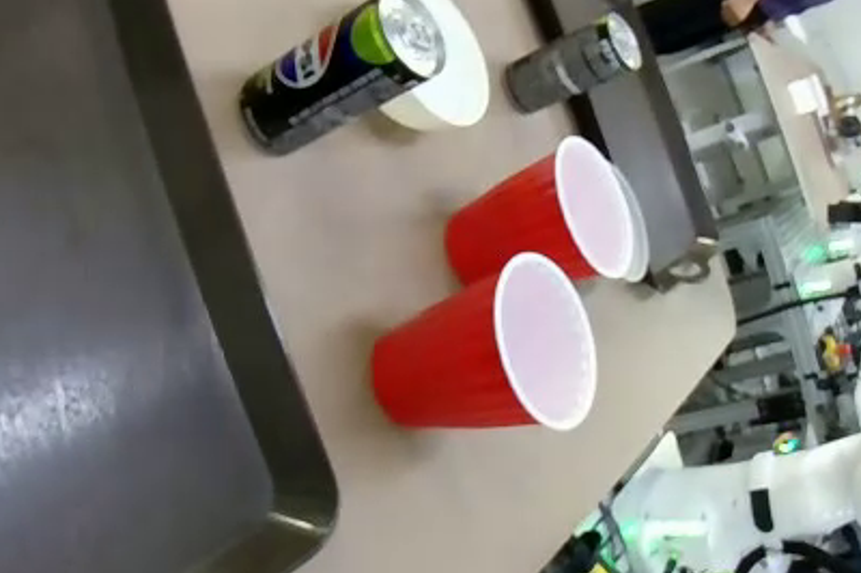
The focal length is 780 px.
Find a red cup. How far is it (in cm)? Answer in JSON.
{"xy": [502, 354], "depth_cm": 39.6}
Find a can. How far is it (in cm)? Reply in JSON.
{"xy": [384, 48], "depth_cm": 37.9}
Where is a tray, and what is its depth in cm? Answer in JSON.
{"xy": [35, 429], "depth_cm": 30.4}
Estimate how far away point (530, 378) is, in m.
0.435
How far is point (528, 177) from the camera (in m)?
0.502
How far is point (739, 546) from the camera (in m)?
1.027
